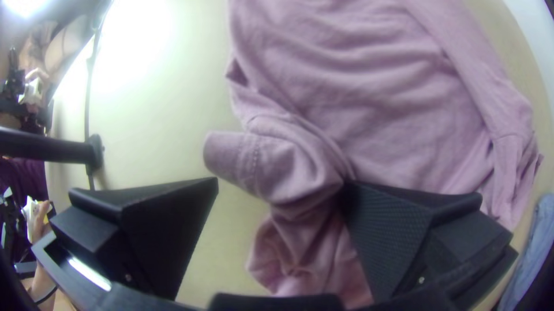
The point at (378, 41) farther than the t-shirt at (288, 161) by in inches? 1.3 inches
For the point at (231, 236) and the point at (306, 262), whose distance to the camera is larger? The point at (231, 236)
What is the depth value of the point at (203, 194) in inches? 3.7 inches
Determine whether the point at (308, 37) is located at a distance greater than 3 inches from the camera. Yes
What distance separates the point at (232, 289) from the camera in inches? 4.9 inches
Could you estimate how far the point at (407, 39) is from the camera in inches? 5.1 inches
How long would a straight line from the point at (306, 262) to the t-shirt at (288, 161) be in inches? 2.5 inches
